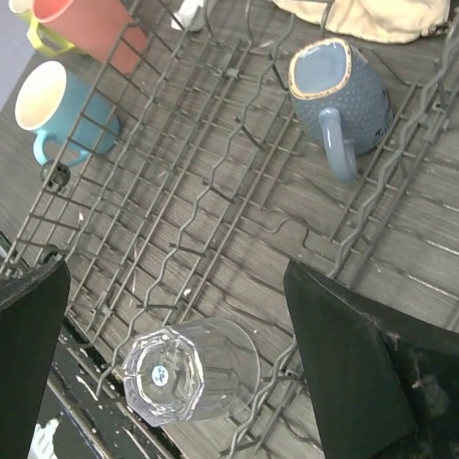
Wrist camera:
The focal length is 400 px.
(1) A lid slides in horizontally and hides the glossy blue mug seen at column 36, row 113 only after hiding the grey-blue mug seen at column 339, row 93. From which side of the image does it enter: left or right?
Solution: Right.
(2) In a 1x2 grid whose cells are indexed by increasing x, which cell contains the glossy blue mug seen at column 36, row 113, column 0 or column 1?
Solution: Column 0.
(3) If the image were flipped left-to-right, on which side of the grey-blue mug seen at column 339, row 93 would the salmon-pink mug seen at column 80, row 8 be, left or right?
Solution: Right.
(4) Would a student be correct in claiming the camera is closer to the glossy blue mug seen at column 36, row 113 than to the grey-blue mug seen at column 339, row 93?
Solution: No.
